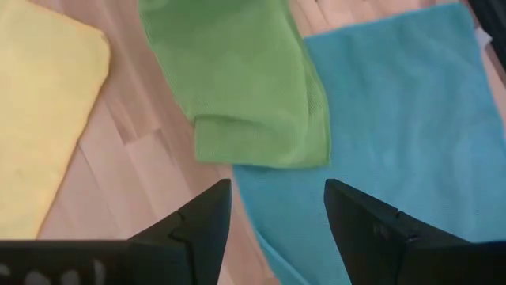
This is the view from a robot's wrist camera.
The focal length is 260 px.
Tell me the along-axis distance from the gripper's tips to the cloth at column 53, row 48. ~19.9cm
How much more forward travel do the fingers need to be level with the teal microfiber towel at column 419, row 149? ~15.4cm
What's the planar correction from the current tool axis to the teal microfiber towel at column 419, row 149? Right by 16.3cm; down by 4.3cm
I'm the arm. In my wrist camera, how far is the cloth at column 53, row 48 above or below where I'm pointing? Up by 5.6cm
